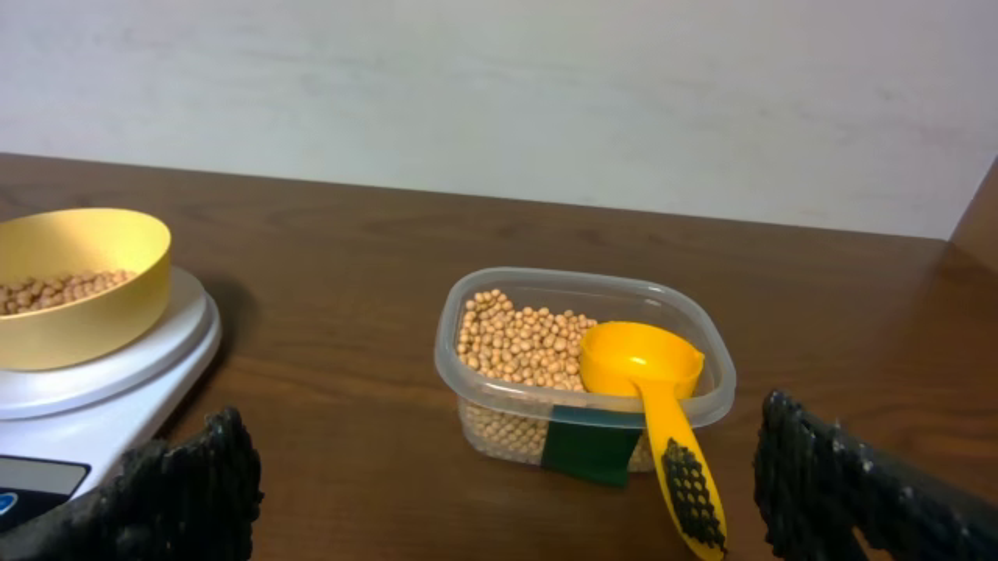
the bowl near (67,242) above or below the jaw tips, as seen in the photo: Above.
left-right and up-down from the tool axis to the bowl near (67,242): Left 27.7 centimetres; down 4.2 centimetres.
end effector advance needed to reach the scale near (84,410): 14.3 centimetres.
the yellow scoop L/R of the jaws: Right.
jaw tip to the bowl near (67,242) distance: 36.3 centimetres.
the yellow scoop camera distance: 29.6 centimetres.
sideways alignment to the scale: Left 22.2 centimetres.
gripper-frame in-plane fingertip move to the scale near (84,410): Left 22.2 centimetres; down 10.6 centimetres.
